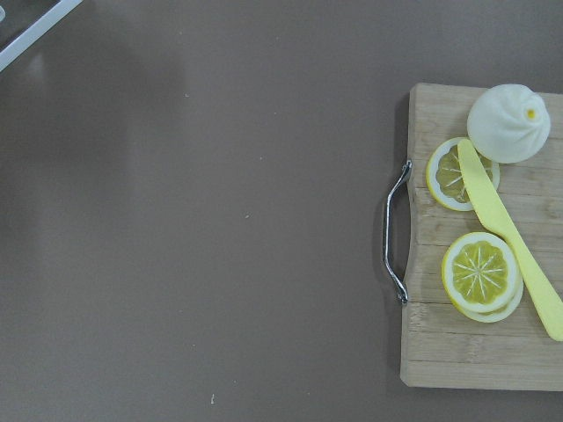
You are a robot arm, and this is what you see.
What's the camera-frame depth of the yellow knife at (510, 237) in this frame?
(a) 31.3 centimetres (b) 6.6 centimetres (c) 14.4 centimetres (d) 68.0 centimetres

(a)

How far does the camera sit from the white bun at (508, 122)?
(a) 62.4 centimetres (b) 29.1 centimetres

(b)

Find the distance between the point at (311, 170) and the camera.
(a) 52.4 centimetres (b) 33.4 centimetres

(b)

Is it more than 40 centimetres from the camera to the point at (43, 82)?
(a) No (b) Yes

(a)

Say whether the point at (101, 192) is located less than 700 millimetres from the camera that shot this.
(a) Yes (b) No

(a)

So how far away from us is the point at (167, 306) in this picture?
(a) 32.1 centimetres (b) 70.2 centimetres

(a)

